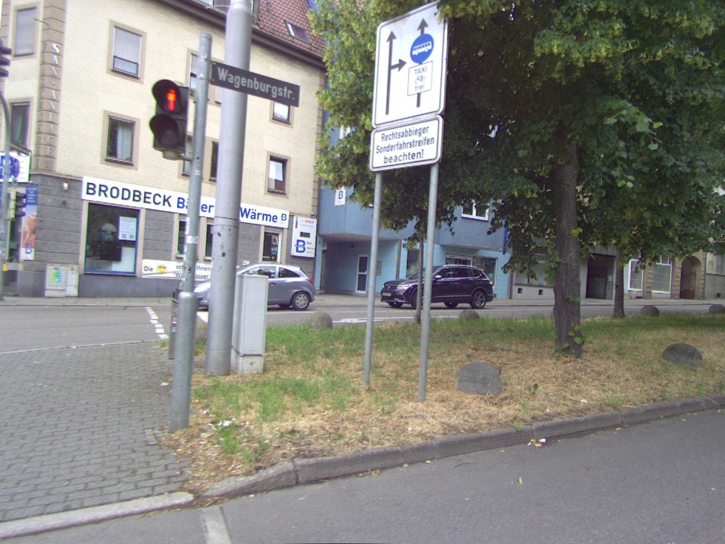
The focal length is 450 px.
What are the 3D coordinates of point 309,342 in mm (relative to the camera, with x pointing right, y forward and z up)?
(-901, 7483, -1136)

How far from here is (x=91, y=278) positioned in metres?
15.9

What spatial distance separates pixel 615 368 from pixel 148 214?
16.5 m

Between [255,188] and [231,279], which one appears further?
[255,188]

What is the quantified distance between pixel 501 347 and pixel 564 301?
135 cm

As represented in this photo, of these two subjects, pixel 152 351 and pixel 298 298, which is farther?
pixel 298 298

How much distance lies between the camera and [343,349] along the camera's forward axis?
6.89m

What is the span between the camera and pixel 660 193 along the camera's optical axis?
687 centimetres

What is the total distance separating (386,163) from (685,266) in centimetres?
3810

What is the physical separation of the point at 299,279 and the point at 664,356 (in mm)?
9781

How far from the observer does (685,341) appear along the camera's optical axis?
27.5 feet

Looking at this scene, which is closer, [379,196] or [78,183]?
[379,196]

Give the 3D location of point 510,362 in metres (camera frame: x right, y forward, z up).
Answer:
(2.03, 6.21, -1.20)

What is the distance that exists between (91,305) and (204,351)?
8514 mm

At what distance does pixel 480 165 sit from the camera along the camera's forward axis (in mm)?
5874

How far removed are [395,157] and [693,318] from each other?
11497 millimetres

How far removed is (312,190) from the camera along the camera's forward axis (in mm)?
21857

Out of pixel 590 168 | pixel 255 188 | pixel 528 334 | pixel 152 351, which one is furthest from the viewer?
pixel 255 188

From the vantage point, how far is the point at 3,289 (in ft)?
49.3

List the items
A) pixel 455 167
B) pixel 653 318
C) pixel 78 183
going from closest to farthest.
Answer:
pixel 455 167
pixel 653 318
pixel 78 183

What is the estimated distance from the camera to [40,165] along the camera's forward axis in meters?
14.9

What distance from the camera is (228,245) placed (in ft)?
18.5

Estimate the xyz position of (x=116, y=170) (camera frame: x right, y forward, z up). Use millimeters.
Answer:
(-9283, 16385, 3675)
